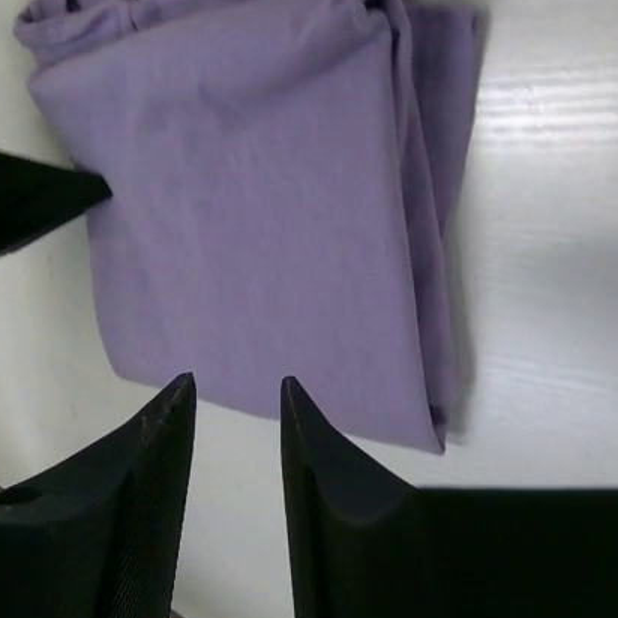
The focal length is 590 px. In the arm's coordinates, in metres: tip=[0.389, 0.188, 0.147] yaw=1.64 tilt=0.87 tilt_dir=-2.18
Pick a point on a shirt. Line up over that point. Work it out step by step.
Shirt: pixel (261, 212)
Spot straight below the gripper: (465, 274)
Offset right in the image ≈ -0.091 m
Offset up in the image ≈ 0.016 m
Image right, in the arm's axes = (cos(yaw), sin(yaw)) = (cos(1.64), sin(1.64)) = (-0.069, 0.998)
Image up, in the arm's axes = (-sin(yaw), cos(yaw)) = (-0.998, -0.069)
Move = offset right × image right + offset up × image up = -0.091 × (-0.069, 0.998) + 0.016 × (-0.998, -0.069) = (-0.010, -0.092) m
Goal = tip + move = (0.389, 0.188) + (-0.010, -0.092) = (0.379, 0.096) m
Distance to move = √((-0.010)² + (-0.092)²) = 0.093 m
Lined up to begin with (within 0.02 m)? 0.093 ≥ 0.02, so no
